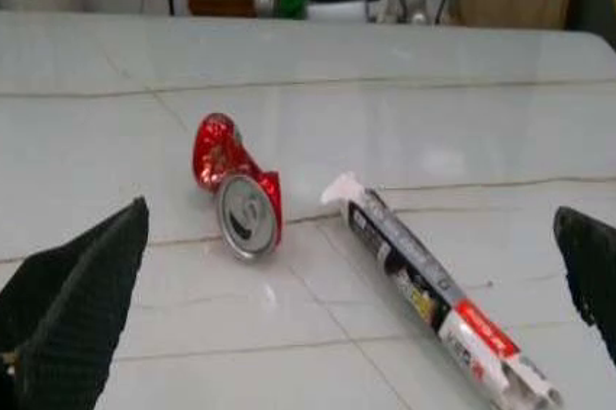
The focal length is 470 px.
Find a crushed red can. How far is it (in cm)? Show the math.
Pixel: (248, 191)
Opposite edges: (208, 117), (272, 250)
Size in the image = sqrt((272 - 208)^2 + (250 - 117)^2) = 148 px
Physical size ≈ 11.9 cm
Depth = focal length * physical size / size in the image = 470 * 11.9 / 148 = 37.8 cm
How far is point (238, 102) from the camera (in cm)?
60.6
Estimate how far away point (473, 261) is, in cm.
37.0
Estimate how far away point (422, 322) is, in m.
0.327
